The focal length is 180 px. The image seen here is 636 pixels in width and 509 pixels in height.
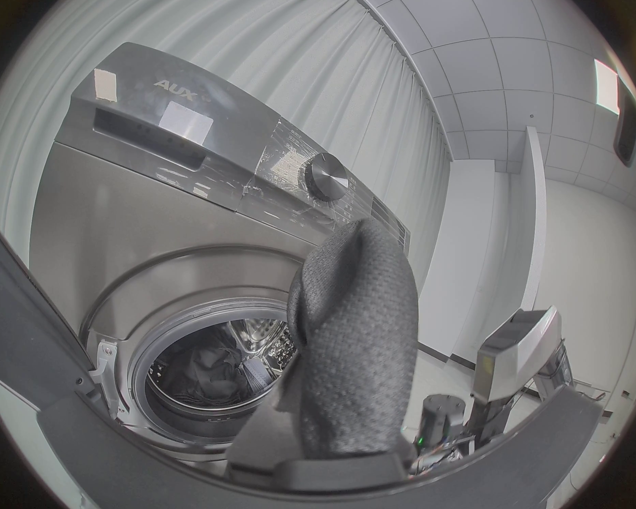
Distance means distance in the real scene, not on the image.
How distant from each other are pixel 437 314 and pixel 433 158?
6.396ft

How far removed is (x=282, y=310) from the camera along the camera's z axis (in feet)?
0.743

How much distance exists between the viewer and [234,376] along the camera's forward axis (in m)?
0.407

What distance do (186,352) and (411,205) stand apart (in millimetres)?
1793

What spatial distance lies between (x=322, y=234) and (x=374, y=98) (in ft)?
4.451

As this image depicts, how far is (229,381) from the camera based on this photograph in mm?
364

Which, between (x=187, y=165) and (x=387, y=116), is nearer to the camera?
(x=187, y=165)

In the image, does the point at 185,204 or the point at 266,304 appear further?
the point at 266,304

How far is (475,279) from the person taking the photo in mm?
1742

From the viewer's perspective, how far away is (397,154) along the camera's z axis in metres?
1.212

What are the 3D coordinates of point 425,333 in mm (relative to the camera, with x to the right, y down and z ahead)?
(1371, 1014, 1940)

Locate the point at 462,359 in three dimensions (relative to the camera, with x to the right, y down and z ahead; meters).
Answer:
(1.837, 1.343, 1.634)

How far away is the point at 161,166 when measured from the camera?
111 millimetres

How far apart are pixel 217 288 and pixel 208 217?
78 millimetres

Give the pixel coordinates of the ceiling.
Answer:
(506,58)

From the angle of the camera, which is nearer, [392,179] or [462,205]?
[392,179]

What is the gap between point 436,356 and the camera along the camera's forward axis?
1751 mm

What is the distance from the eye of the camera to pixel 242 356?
51.4 centimetres
